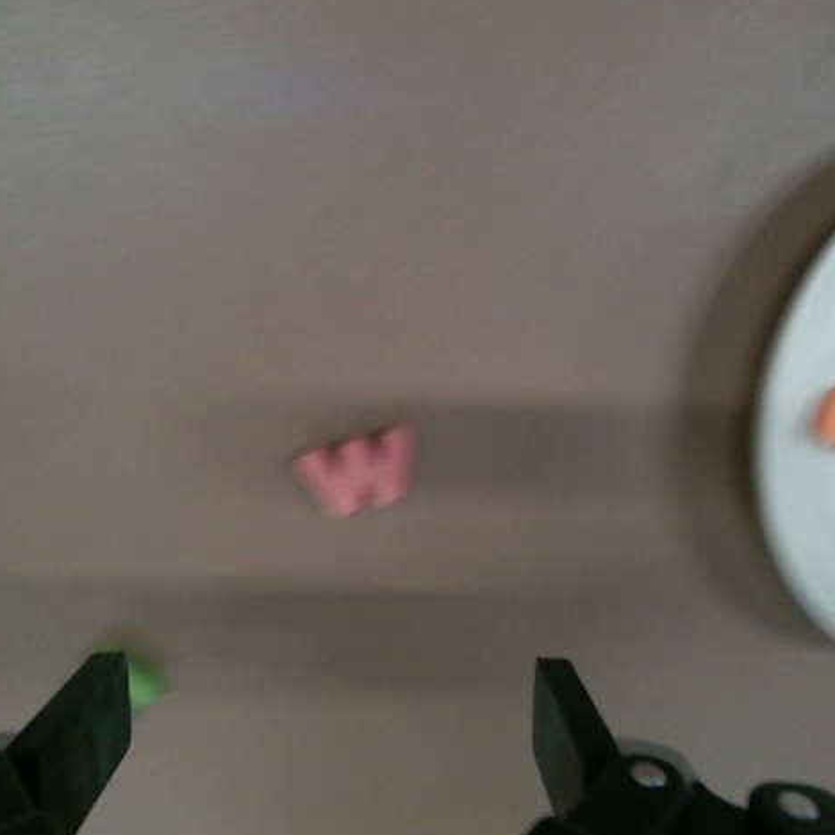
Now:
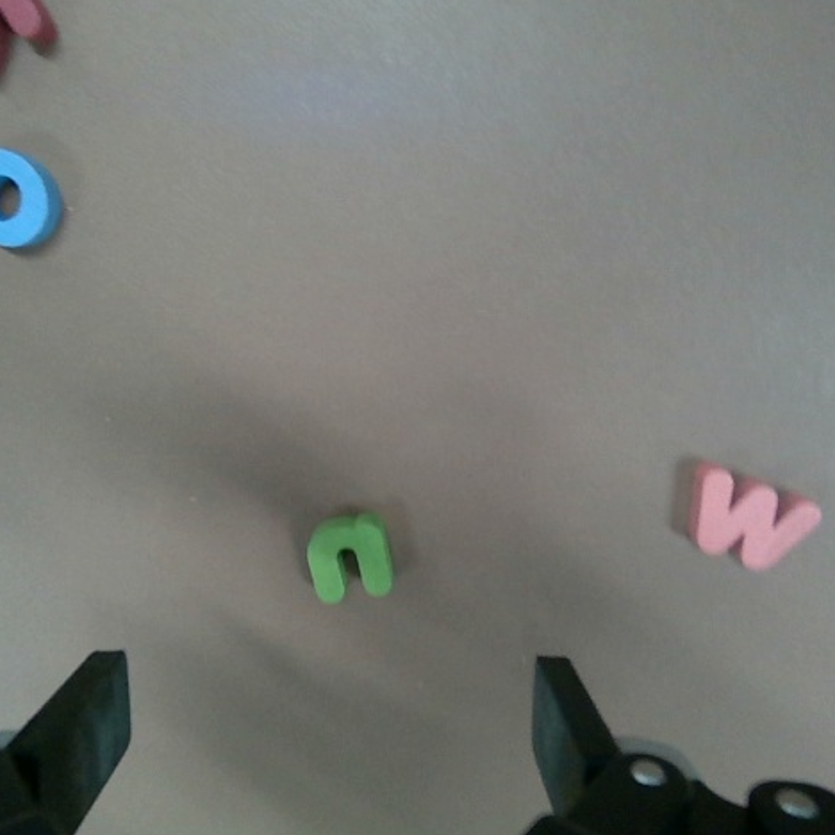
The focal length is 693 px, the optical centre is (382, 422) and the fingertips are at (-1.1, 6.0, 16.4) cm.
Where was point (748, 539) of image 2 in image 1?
[374, 485]
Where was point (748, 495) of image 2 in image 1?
[346, 453]
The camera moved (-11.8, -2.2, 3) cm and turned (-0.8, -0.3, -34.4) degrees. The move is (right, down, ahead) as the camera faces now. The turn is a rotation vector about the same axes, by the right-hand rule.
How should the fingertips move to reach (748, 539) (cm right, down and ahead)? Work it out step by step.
Match in image 1: (374, 485)
Lens distortion: small
With the camera's turn undone = (374, 485) rotated by (0.8, 0.3, 34.4) degrees = (346, 461)
Disparity in x = 346 − 748 = -402 px
Pixels from centre = 346 − 382 = -36 px
Depth = (focal length × move right − pixels from centre × move ahead) ÷ disparity = (693 × (-11.8) − (-36) × 3) ÷ (-402) = (-8177.4 − (-108)) ÷ (-402) = -8069.4 ÷ (-402) = 20.1 cm
Right of the camera = (x − centre x) × depth ÷ focal length = (748 − 382) × 20.1 ÷ 693 = 10.6 cm
Down from the camera = (y − centre y) × depth ÷ focal length = (539 − 422) × 20.1 ÷ 693 = 3.4 cm
From the fingertips = (right, down, depth) − fingertips = (10.6, 3.4, 20.1) − (-1.1, 6.0, 16.4) = (11.7, -2.6, 3.7) cm
Between the fingers? no
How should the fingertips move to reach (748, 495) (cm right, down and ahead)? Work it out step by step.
Match in image 1: (346, 453)
Lens distortion: small
With the camera's turn undone = (346, 453) rotated by (0.8, 0.3, 34.4) degrees = (341, 419)
Disparity in x = 341 − 748 = -407 px
Pixels from centre = 341 − 382 = -41 px
Depth = (focal length × move right − pixels from centre × move ahead) ÷ disparity = (693 × (-11.8) − (-41) × 3) ÷ (-407) = (-8177.4 − (-123)) ÷ (-407) = -8054.4 ÷ (-407) = 19.8 cm
Right of the camera = (x − centre x) × depth ÷ focal length = (748 − 382) × 19.8 ÷ 693 = 10.5 cm
Down from the camera = (y − centre y) × depth ÷ focal length = (495 − 422) × 19.8 ÷ 693 = 2.1 cm
From the fingertips = (right, down, depth) − fingertips = (10.5, 2.1, 19.8) − (-1.1, 6.0, 16.4) = (11.6, -3.9, 3.4) cm
Between the fingers? no
